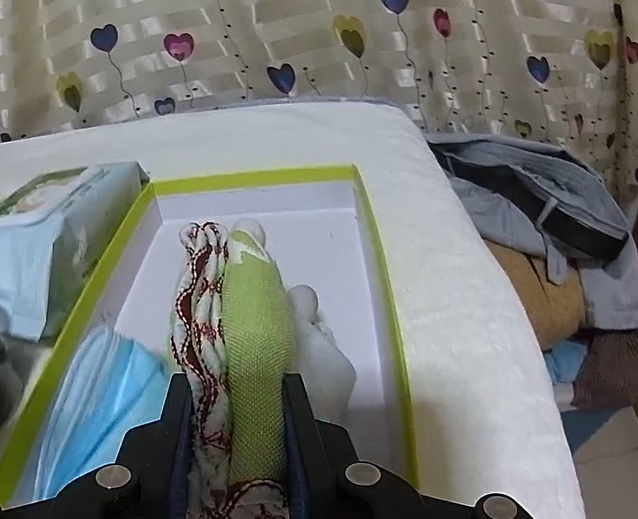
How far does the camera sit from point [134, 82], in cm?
66.1 centimetres.
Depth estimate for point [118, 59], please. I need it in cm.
63.1 centimetres.
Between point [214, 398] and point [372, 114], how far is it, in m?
0.446 metres.
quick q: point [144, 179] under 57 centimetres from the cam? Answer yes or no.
Yes.
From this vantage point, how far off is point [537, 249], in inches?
21.5 inches.
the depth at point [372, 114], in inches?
19.6 inches.
